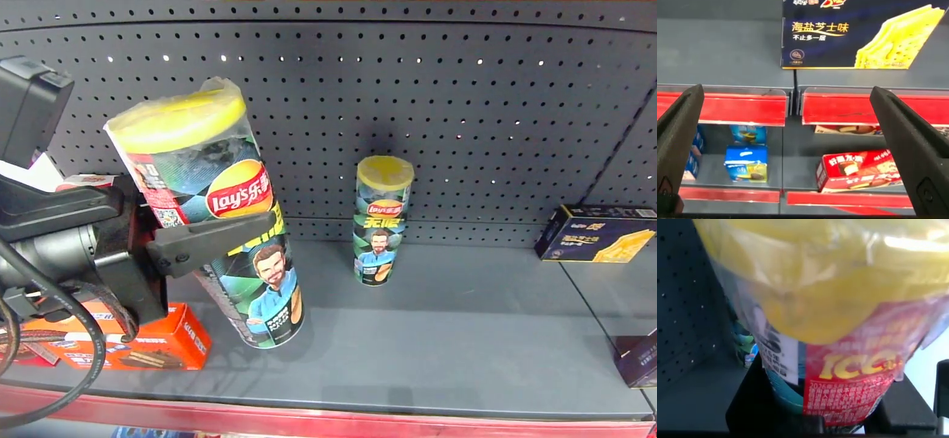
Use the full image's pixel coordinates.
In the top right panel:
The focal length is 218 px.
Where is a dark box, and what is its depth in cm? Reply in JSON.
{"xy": [867, 25], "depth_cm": 21.7}
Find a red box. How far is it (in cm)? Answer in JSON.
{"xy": [853, 169], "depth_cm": 48.0}
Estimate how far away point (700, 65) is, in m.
0.275
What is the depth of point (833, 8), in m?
0.203
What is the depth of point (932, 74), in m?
0.255
